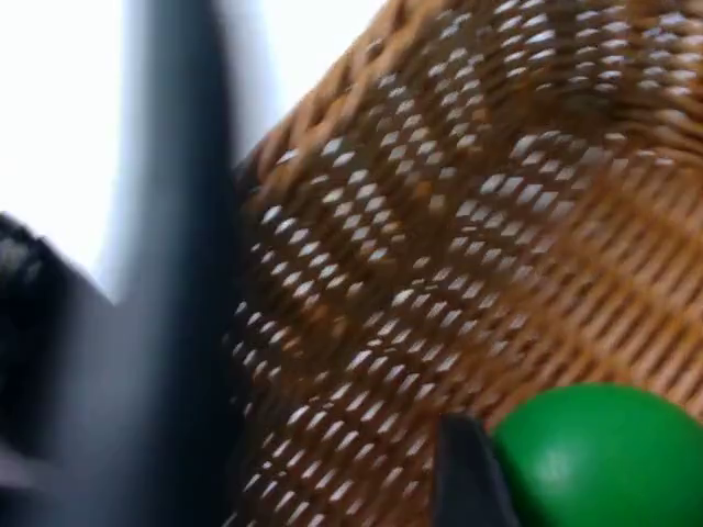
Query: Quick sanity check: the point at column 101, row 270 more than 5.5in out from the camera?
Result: yes
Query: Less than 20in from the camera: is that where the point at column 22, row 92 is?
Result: yes
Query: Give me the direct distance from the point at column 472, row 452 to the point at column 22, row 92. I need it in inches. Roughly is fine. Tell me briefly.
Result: approx 13in
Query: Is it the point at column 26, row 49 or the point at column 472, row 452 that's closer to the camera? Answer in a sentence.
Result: The nearer one is the point at column 472, row 452.
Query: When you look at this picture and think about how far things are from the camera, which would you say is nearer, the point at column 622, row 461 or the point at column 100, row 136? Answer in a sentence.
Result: The point at column 622, row 461 sits closer.
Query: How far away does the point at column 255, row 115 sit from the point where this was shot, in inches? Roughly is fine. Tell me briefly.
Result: Looks like 13in.
